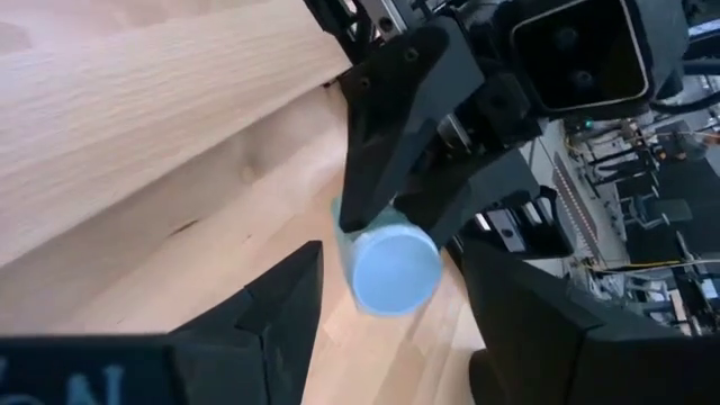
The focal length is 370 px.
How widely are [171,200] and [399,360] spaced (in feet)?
0.936

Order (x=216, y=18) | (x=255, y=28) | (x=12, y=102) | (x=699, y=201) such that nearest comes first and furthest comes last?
1. (x=12, y=102)
2. (x=216, y=18)
3. (x=255, y=28)
4. (x=699, y=201)

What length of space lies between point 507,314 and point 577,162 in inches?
218.81

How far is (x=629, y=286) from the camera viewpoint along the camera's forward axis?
3.738m

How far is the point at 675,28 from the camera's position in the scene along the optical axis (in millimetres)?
138

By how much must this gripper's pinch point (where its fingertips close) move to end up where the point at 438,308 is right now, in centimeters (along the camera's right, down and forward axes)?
(9.3, 12.5, 37.5)

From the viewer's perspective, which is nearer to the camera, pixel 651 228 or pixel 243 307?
pixel 243 307

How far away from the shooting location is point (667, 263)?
145.96 inches

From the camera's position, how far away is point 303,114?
0.414 meters

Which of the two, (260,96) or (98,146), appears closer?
(98,146)

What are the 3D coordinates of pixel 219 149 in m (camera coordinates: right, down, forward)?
(-0.124, -0.046, 0.321)

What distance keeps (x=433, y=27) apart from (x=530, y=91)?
0.193ft

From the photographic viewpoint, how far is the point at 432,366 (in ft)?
1.435

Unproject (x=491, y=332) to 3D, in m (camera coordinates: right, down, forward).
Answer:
(0.032, 0.032, 0.088)

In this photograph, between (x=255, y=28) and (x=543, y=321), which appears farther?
(x=255, y=28)

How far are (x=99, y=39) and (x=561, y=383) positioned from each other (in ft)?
0.960

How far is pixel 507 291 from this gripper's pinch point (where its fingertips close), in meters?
0.037

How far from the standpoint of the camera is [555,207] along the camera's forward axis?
179 millimetres

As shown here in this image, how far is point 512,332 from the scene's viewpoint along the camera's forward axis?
78 mm

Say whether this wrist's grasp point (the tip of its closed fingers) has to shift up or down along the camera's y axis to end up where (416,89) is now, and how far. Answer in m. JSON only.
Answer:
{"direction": "up", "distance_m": 0.059}

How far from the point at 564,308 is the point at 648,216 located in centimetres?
538.3

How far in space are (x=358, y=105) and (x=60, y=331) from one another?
0.212 meters

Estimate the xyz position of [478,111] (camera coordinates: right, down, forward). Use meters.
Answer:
(0.054, -0.041, 0.166)

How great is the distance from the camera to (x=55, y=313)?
0.675 feet

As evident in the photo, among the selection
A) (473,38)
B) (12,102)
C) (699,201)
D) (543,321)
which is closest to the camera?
(543,321)

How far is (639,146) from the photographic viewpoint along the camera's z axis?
175.05 inches

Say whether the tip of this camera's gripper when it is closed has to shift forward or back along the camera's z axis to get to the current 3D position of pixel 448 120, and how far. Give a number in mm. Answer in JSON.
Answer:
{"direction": "forward", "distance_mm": 59}
